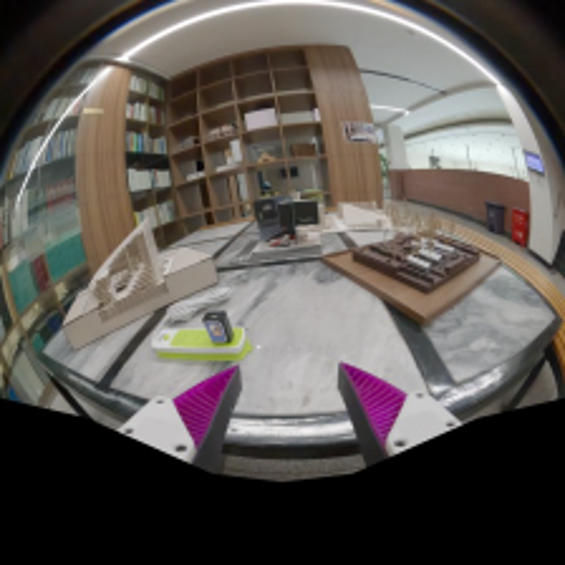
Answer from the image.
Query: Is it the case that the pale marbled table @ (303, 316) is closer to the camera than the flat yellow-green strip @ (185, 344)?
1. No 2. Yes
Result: 1
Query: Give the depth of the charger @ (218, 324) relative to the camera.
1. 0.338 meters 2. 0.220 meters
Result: 1
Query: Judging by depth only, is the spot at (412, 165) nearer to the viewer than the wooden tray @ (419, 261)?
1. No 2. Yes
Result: 1
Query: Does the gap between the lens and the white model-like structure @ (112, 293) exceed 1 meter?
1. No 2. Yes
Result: 1
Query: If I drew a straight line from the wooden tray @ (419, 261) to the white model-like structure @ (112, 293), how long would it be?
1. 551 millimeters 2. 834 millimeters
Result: 2
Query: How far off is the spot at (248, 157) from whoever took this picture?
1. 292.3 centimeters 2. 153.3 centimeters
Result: 1
